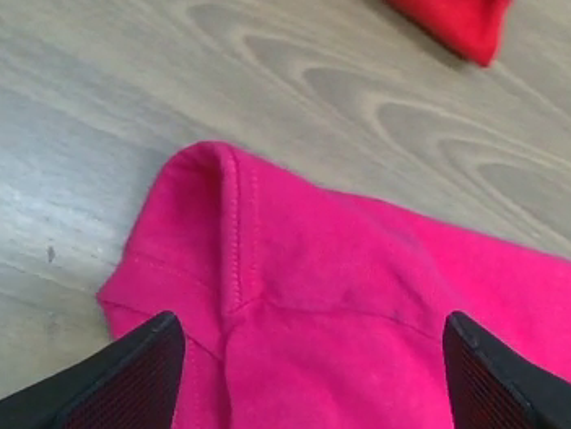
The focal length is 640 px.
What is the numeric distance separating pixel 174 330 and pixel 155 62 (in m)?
0.14

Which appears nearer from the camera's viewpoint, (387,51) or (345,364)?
(345,364)

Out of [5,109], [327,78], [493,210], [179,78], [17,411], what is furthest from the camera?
[493,210]

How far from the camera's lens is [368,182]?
0.27m

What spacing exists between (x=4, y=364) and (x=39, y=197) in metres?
0.06

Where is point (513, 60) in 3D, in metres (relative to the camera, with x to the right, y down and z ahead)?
(0.110, -0.074, 0.303)

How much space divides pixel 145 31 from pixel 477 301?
0.18 m

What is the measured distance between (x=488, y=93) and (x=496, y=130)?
0.059ft

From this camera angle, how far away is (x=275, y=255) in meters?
0.24

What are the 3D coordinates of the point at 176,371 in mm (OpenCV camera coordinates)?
(-24, 36, 145)

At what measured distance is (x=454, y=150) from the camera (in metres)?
0.29

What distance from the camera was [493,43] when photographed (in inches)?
10.73

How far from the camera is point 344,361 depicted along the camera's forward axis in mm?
253

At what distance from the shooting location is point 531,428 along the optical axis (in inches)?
3.14

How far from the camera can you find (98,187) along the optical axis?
0.24m

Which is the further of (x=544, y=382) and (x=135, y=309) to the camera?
(x=135, y=309)

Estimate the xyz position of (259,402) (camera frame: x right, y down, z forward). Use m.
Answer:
(-0.010, 0.072, 0.241)

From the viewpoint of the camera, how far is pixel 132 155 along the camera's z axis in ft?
0.79

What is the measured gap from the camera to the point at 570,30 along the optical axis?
1.041ft

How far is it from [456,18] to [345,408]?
169 millimetres

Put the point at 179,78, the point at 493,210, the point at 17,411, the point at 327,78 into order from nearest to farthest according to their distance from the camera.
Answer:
the point at 17,411
the point at 179,78
the point at 327,78
the point at 493,210

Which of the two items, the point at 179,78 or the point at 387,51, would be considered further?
the point at 387,51
